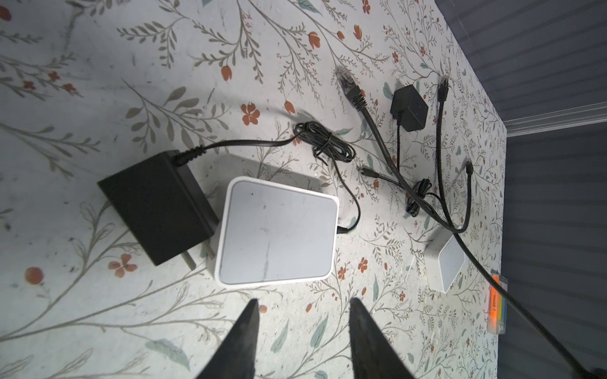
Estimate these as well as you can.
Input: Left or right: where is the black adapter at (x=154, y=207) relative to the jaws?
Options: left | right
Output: left
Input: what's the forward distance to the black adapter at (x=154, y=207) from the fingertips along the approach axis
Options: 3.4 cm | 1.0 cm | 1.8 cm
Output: 3.4 cm
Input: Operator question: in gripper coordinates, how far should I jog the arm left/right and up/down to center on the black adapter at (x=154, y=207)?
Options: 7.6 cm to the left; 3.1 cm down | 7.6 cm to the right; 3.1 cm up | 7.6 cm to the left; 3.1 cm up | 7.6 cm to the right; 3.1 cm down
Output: 7.6 cm to the left; 3.1 cm up
